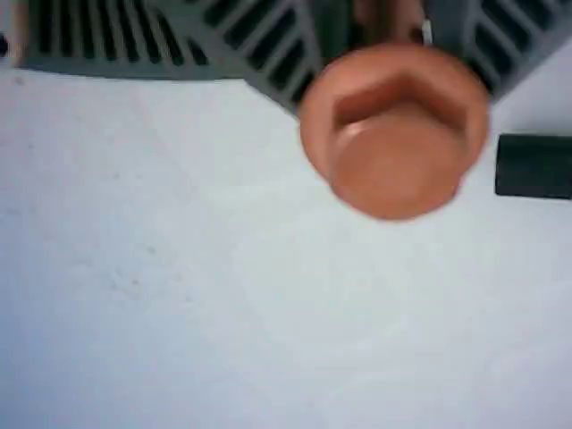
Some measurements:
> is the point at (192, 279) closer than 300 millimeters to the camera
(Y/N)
Y.
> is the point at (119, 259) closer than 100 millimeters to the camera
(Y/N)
N.
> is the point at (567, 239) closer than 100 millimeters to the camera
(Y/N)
N.
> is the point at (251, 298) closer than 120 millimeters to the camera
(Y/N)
N.
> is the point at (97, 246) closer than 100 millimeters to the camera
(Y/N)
N.
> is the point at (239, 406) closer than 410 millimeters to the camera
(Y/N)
Y.
